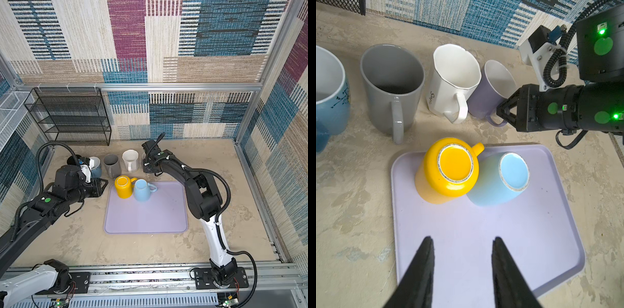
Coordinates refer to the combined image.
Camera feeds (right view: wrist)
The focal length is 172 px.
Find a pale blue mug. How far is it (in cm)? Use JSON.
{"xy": [498, 181], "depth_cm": 24.7}
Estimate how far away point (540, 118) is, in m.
0.262
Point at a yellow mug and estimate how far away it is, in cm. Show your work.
Location: (454, 165)
Opposite edges: (420, 165), (477, 177)
Size in pixels = sqrt((477 - 420)^2 + (177 - 165)^2) = 58 px
Real size: about 7.8 cm
Depth = focal length * real size / size in pixels = 172 * 7.8 / 58 = 23.1 cm
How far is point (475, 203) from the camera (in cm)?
32.1
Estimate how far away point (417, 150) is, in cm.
32.3
